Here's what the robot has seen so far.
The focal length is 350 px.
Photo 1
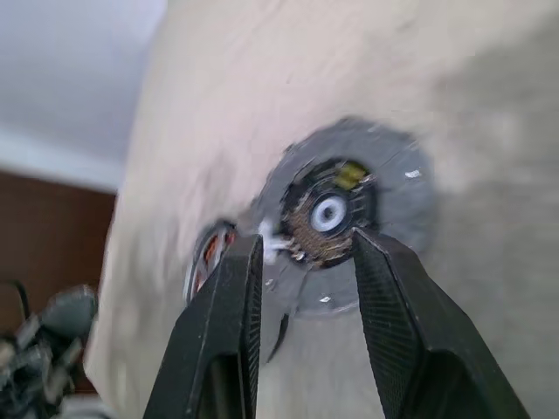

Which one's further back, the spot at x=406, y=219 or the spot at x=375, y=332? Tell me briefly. the spot at x=406, y=219
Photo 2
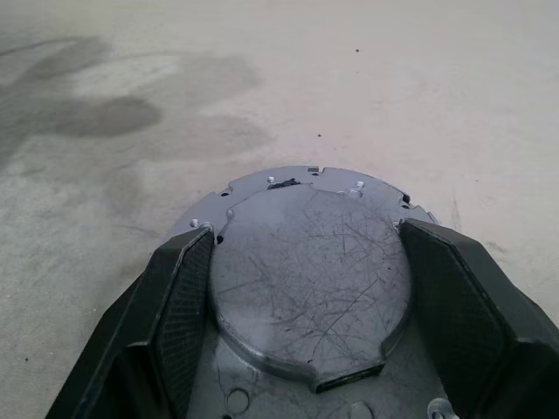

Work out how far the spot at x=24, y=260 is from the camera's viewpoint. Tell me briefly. Estimated at 5 inches.
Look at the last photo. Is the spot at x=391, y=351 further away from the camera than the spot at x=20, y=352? no
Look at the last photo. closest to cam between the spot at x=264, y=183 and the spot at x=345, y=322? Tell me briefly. the spot at x=345, y=322
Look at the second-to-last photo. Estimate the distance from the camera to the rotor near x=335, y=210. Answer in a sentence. It's about 6 inches away.
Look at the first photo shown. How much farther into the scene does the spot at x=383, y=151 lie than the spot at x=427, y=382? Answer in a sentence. It's 3 inches farther away.
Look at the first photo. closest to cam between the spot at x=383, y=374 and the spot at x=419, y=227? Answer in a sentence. The spot at x=383, y=374 is nearer.
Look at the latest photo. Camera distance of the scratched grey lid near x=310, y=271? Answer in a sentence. I'd estimate 4 inches.
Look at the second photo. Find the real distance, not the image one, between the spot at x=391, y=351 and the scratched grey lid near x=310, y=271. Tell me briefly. About 1 inch apart.
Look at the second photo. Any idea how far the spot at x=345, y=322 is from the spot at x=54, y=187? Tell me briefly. About 6 inches, straight-line.
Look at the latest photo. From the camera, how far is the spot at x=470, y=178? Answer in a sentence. The depth is 6 inches.
